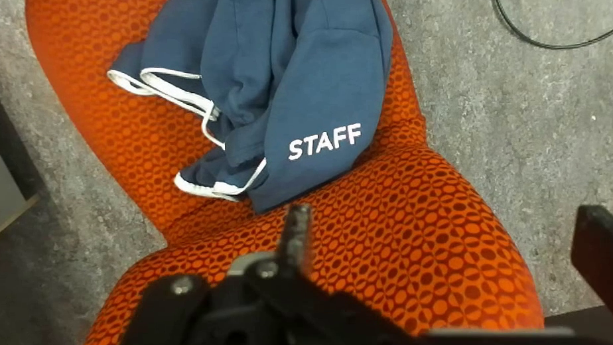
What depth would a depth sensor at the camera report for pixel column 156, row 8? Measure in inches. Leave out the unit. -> 28
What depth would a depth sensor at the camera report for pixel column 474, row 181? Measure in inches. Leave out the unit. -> 51
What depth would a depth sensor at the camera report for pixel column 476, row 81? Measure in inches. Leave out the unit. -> 47
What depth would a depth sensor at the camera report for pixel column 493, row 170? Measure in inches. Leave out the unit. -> 50
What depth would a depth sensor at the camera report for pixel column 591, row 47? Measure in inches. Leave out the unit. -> 45
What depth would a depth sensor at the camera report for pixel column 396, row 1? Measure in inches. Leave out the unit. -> 44
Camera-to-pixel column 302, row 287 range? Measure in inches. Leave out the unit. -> 4
